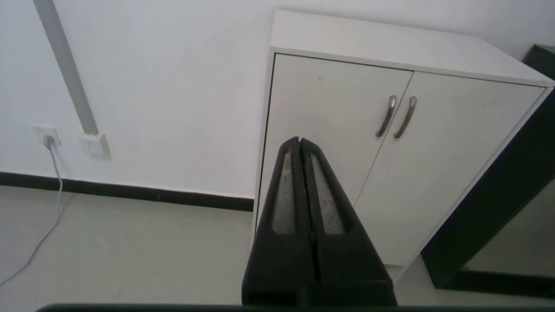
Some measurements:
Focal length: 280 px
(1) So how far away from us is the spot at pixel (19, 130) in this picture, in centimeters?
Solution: Its depth is about 86.1 centimeters.
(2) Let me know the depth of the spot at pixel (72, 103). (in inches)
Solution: Somewhere near 31.3 inches.
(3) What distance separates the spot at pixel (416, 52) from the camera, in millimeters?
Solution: The depth is 491 millimeters.
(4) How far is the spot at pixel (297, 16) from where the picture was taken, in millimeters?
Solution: The spot at pixel (297, 16) sits about 586 millimeters away.
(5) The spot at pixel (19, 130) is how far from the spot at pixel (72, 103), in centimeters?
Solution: Somewhere around 23.0 centimeters.
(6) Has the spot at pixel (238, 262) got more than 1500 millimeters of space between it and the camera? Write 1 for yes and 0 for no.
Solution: 0
